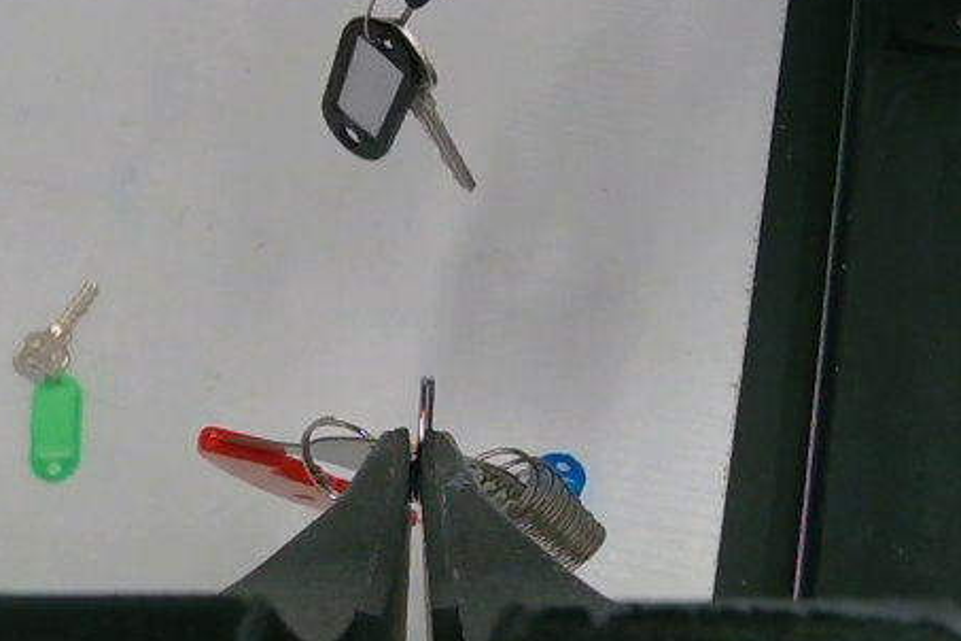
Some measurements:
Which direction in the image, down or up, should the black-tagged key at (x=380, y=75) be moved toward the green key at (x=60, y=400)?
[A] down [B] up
[A] down
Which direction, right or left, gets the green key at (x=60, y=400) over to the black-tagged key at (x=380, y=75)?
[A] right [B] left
[A] right
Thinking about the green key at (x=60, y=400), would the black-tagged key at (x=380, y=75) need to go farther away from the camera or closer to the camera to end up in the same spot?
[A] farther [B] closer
[A] farther
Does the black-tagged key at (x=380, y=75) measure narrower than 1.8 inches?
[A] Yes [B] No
[A] Yes
